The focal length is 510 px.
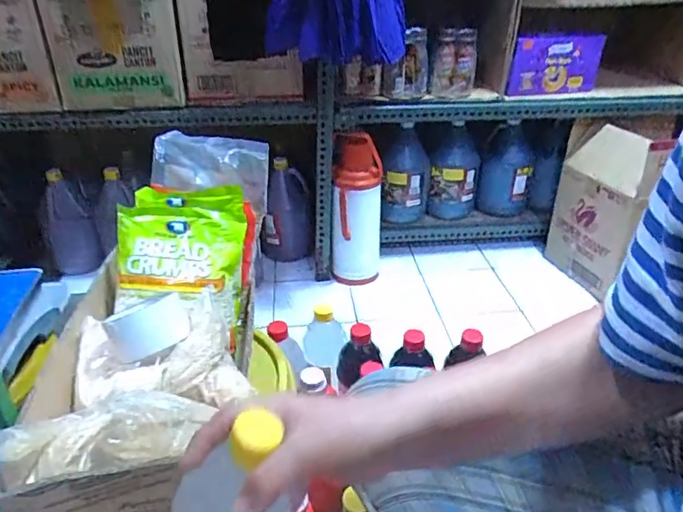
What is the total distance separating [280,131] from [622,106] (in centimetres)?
84.3

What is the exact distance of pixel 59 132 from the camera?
1.161 meters

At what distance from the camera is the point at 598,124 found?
1.281 metres

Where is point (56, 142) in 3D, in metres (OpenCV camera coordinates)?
(-0.686, -0.273, 1.218)

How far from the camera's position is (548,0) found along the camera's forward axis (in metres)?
1.101

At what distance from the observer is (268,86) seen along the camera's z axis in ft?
3.756

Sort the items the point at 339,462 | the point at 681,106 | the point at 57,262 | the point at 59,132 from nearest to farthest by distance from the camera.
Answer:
1. the point at 339,462
2. the point at 59,132
3. the point at 681,106
4. the point at 57,262

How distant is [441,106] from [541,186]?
47.2 centimetres

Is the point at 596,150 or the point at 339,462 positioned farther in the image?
the point at 596,150

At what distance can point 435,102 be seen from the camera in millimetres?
1193

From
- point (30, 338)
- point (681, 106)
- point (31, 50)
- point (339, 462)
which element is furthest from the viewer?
point (681, 106)

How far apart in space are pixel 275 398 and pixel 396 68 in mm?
944

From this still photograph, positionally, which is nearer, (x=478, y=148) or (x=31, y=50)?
(x=31, y=50)

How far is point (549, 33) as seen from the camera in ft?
3.784

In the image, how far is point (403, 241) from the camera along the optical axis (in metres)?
1.491

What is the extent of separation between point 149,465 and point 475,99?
1.080 m

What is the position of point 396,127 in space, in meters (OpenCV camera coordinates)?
(0.134, -0.312, 1.241)

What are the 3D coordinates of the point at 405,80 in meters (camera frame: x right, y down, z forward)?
(0.146, -0.398, 1.160)

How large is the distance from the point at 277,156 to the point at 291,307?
0.408m

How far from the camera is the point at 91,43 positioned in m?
1.016

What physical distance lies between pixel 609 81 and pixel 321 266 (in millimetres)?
841

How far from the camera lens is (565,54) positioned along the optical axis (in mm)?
1197

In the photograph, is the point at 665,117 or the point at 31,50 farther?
the point at 665,117
